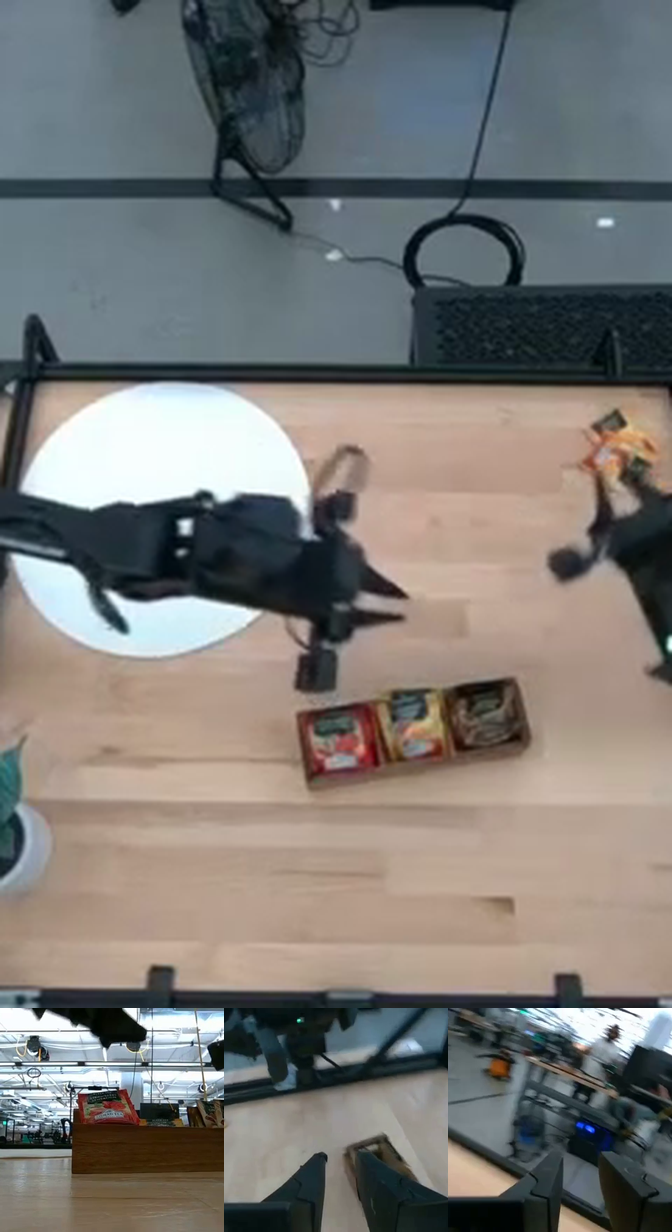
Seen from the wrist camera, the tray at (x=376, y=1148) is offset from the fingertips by 7cm right.
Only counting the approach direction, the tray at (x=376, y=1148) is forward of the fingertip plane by 17cm.
